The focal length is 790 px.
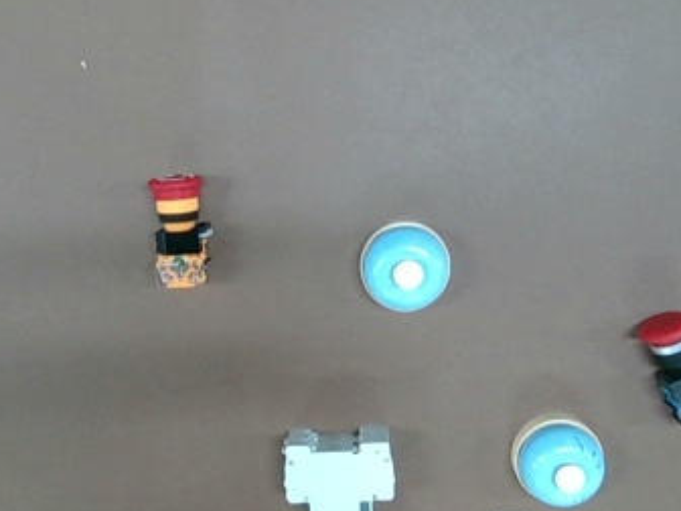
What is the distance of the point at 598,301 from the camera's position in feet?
1.87

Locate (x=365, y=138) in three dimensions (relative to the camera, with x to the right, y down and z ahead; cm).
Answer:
(1.8, -8.3, 55.7)

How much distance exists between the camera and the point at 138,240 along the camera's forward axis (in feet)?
1.87

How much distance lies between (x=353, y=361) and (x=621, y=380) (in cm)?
19.5

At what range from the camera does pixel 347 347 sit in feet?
1.90

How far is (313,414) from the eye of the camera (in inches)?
23.09

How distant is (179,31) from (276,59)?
72 mm

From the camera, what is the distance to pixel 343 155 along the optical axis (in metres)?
0.56

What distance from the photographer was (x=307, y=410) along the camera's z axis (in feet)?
1.92

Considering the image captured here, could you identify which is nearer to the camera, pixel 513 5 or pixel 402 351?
pixel 513 5

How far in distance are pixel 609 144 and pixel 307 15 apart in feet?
0.75

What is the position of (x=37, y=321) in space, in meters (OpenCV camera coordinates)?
(-0.227, 0.049, 0.580)

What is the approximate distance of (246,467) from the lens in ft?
1.95

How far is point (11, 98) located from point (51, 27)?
5.9cm

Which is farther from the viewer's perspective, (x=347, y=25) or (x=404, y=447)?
(x=404, y=447)

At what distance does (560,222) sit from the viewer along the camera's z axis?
1.845ft

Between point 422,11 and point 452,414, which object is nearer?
point 422,11

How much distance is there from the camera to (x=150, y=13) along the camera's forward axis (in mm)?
547

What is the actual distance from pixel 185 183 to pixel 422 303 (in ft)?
0.60

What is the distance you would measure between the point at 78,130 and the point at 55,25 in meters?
0.08

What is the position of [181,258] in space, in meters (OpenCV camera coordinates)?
(-0.111, 0.002, 0.543)
